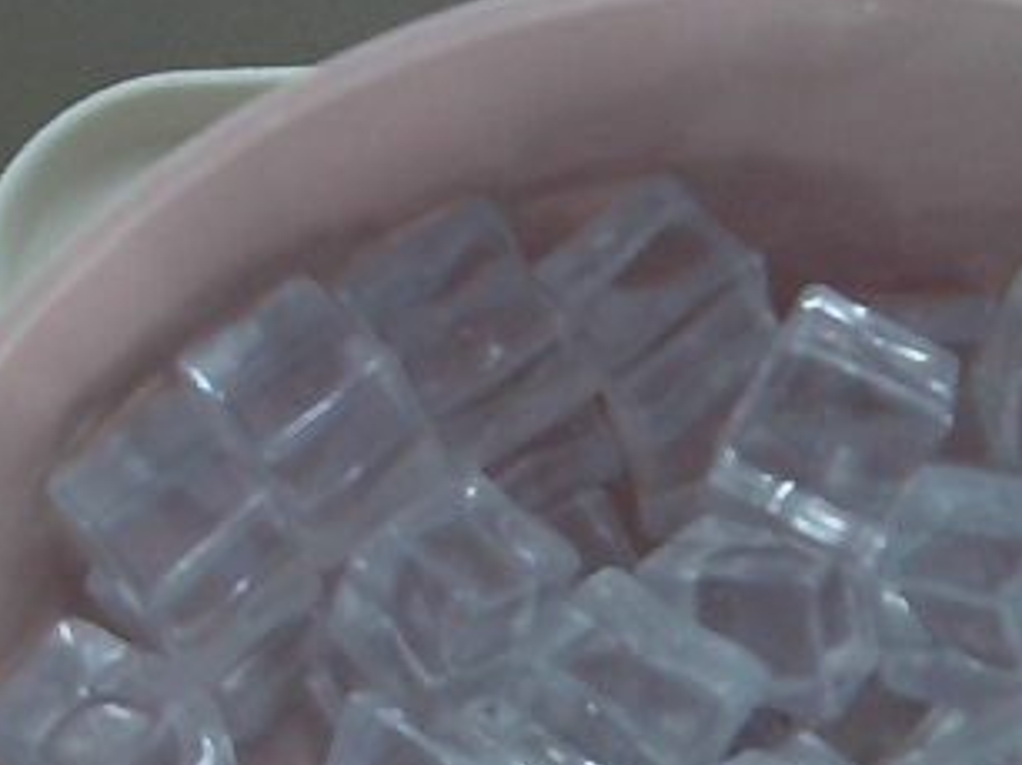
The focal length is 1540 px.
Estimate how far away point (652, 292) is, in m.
0.18
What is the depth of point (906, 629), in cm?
17.9
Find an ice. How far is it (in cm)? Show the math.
Location: (843, 412)
Edge pixels: (782, 522), (894, 324)
Size in the image = sqrt((894 - 782)^2 + (522 - 324)^2) = 227 px
True size: about 2.6 cm
Distance from the camera = focal length * true size / size in the image = 1540 * 2.6 / 227 = 17.6 cm
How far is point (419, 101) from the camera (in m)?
0.16
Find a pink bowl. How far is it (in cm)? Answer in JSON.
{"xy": [903, 121], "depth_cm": 16.7}
